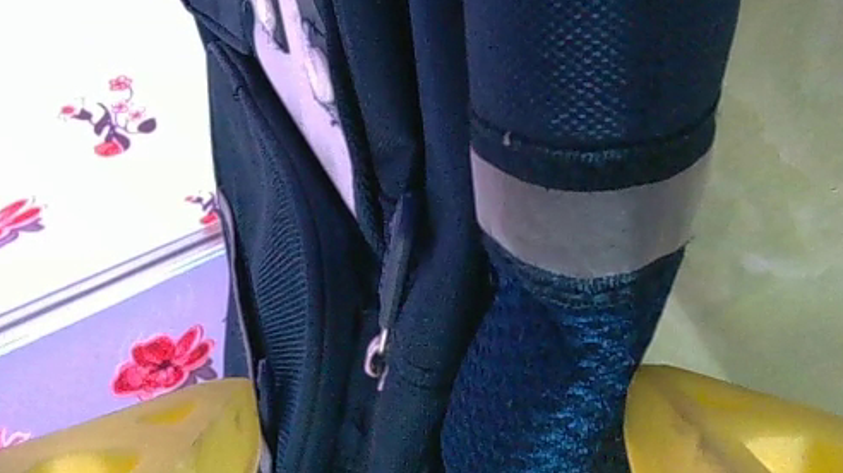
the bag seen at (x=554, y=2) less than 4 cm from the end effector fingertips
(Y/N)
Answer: N
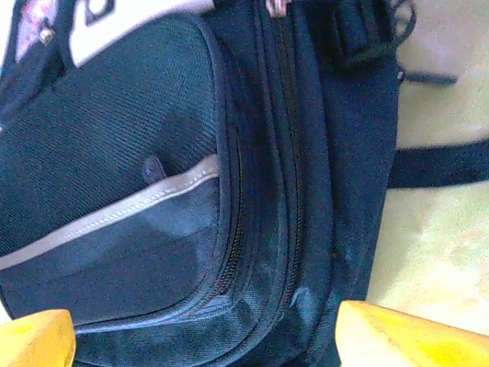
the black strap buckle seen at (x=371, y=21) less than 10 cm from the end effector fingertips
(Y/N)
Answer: N
